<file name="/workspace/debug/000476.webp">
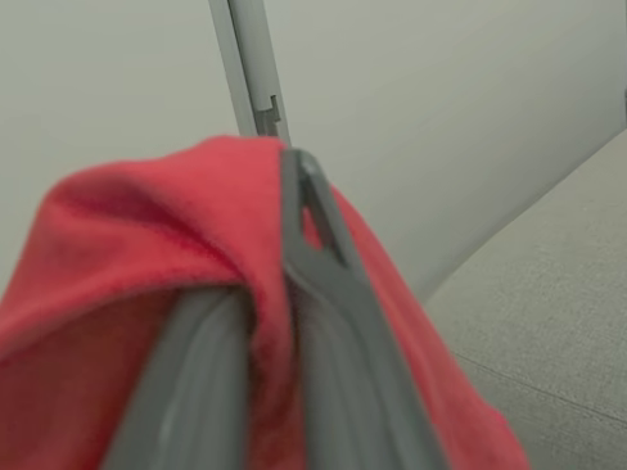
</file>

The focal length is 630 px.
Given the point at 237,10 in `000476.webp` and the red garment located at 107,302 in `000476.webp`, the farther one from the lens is the point at 237,10 in `000476.webp`.
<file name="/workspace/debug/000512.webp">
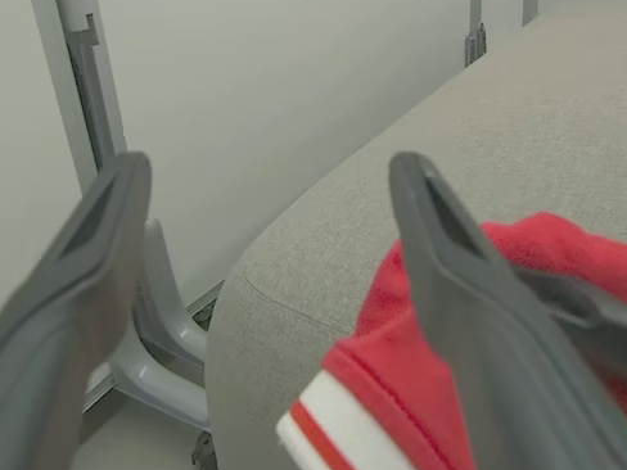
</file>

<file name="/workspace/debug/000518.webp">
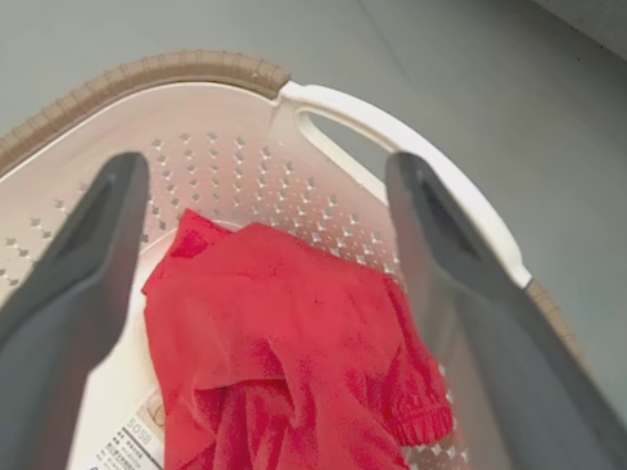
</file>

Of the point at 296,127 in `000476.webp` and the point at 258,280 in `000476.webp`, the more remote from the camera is the point at 296,127 in `000476.webp`.
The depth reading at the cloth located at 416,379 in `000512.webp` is 4.8 inches.
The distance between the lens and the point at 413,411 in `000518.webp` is 11.2 inches.
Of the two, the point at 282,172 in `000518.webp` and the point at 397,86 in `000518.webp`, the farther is the point at 397,86 in `000518.webp`.
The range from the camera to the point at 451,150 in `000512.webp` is 22.7 inches.
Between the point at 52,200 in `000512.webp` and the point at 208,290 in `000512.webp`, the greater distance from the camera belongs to the point at 208,290 in `000512.webp`.
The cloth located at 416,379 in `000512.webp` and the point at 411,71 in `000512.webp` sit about 48.2 inches from each other.
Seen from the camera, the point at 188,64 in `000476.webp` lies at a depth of 25.9 inches.
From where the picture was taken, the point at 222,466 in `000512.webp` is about 21.9 inches away.
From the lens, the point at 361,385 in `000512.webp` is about 4.7 inches away.
